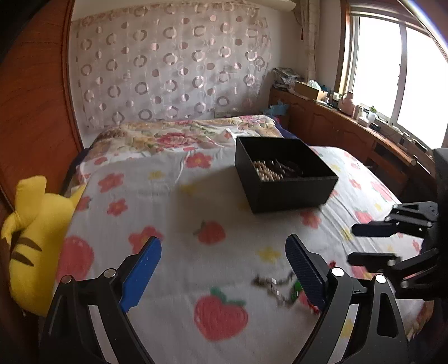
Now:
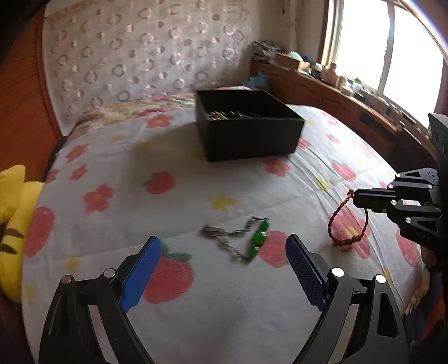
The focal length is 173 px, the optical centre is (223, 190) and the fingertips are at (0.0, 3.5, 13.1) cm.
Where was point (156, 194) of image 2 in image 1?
[208, 244]
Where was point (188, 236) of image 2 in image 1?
[242, 285]
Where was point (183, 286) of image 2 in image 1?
[239, 327]
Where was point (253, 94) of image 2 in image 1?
[290, 143]
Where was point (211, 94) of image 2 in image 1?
[252, 142]
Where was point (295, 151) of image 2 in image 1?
[325, 202]
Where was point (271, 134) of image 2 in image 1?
[310, 191]
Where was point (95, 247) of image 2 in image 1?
[150, 292]
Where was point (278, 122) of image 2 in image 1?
[318, 182]
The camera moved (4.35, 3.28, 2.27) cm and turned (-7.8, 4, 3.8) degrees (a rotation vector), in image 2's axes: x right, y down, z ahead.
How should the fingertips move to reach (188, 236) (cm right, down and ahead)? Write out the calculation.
Match in image 1: (242, 285)
Lens distortion: too large to triangulate
Depth ≈ 14.2 cm
Right of the camera ≈ -3.0 cm
Down from the camera ≈ 4.0 cm
From the fingertips = (right, down, depth) − fingertips = (-3.0, 4.0, 14.2) − (0.0, 3.5, 13.1) = (-3.0, 0.5, 1.1) cm
Is that point where the fingertips would close? maybe
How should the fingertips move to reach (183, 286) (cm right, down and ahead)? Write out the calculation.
Match in image 1: (239, 327)
Lens distortion: too large to triangulate
Depth ≈ 11.2 cm
Right of the camera ≈ -3.0 cm
Down from the camera ≈ 7.2 cm
From the fingertips = (right, down, depth) − fingertips = (-3.0, 7.2, 11.2) − (0.0, 3.5, 13.1) = (-3.0, 3.7, -1.9) cm
Is that point where the fingertips would close? no
